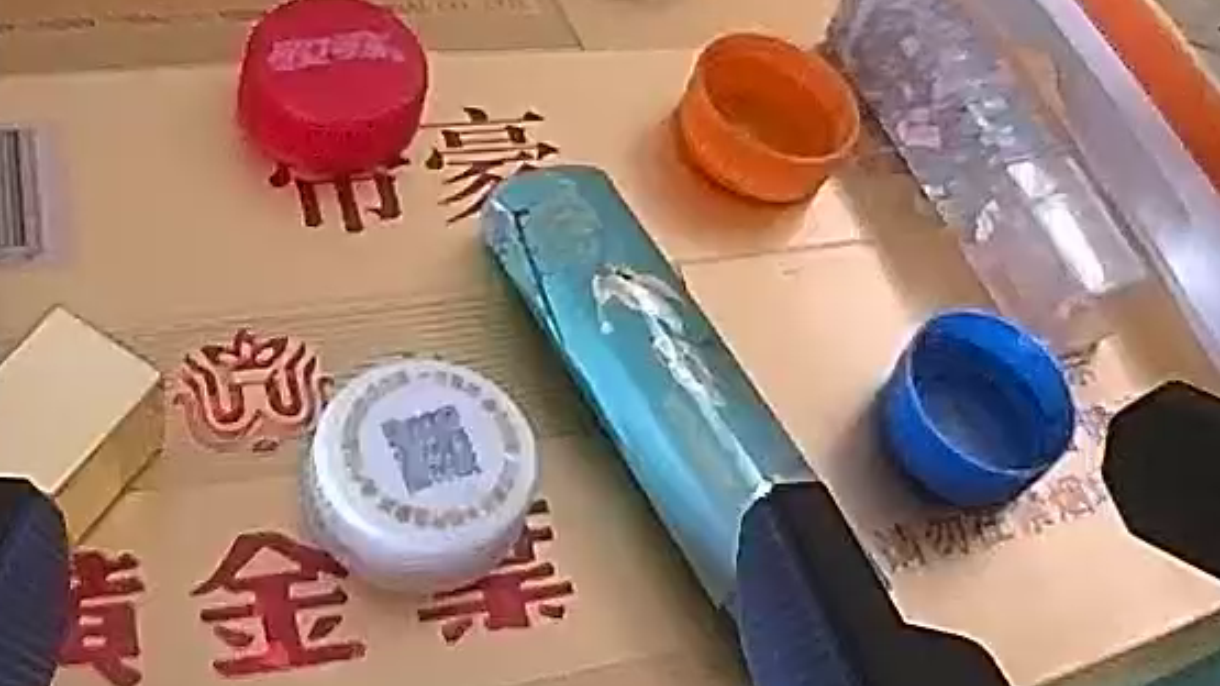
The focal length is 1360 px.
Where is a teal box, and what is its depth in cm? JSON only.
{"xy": [625, 350], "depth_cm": 18.6}
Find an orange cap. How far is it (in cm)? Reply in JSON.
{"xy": [766, 113], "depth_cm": 23.9}
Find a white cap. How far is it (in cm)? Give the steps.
Location: (420, 465)
Edge pixels: (300, 476), (539, 476)
Size in pixels = 539 - 300 = 239 px
Physical size ≈ 3.1 cm
Depth = focal length · physical size / size in pixels = 1360 · 3.1 / 239 = 17.6 cm
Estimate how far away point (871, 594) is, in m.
0.097
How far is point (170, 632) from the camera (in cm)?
16.1
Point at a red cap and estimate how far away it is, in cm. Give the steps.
Location: (335, 80)
Edge pixels: (240, 86), (427, 86)
Size in pixels = 427 - 240 = 187 px
Physical size ≈ 2.9 cm
Depth = focal length · physical size / size in pixels = 1360 · 2.9 / 187 = 21.1 cm
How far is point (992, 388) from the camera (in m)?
0.196
